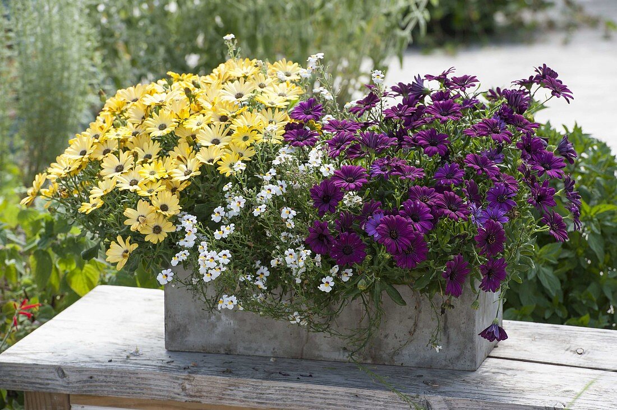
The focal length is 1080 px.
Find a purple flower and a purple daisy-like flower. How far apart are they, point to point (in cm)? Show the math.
Purple flower: pixel (455, 275), depth ≈ 152.9 cm
Purple daisy-like flower: pixel (395, 233), depth ≈ 150.9 cm
Offset across the image ≈ 10.6 cm
Depth offset = 152.9 - 150.9 = 2.0 cm
Straight-line distance = √(offset across the image² + depth offset²) = √(10.6² + 2.0²) = 10.8 cm
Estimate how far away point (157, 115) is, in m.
1.748
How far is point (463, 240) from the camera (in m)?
1.553
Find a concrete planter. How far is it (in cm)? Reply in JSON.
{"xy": [308, 345], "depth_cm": 171.1}
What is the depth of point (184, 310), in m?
1.730
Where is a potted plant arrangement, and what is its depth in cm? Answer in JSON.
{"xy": [321, 208], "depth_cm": 156.2}
